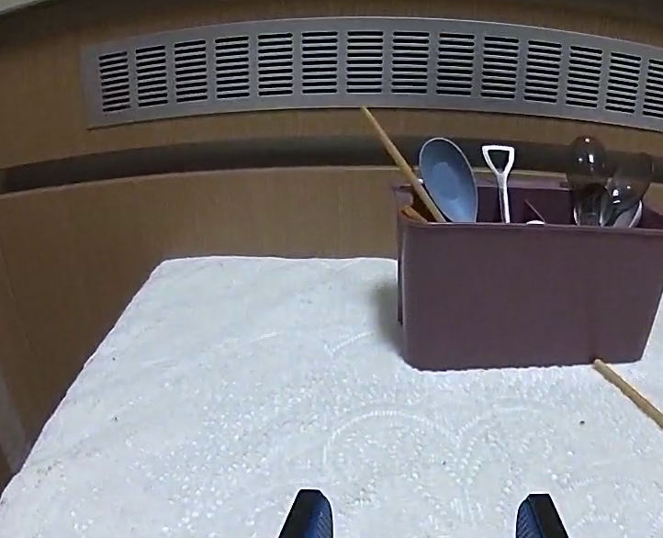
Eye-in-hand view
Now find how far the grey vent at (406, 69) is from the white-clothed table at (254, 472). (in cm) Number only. 33.8
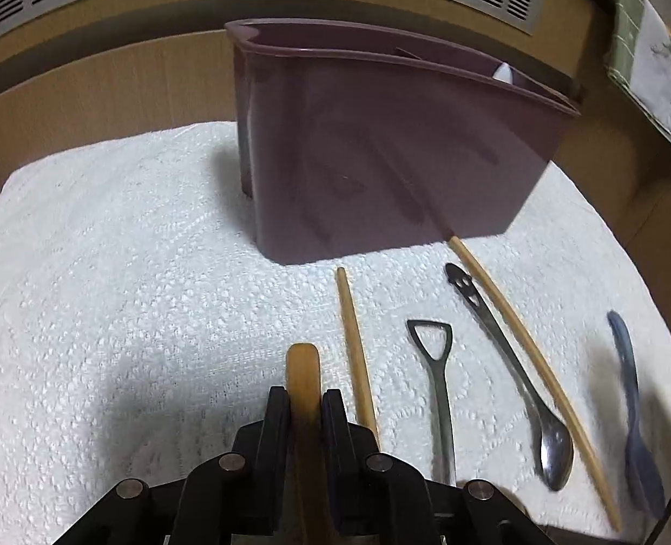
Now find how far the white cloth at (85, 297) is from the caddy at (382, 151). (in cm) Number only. 15.5
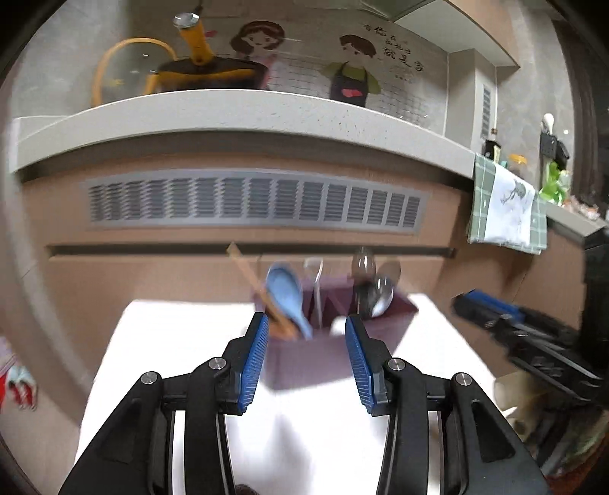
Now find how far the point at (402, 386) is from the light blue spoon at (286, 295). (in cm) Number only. 20.0
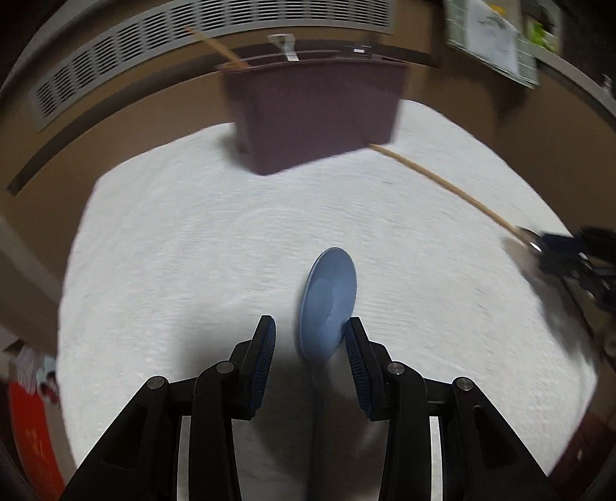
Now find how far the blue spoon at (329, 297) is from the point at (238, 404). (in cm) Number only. 7.3
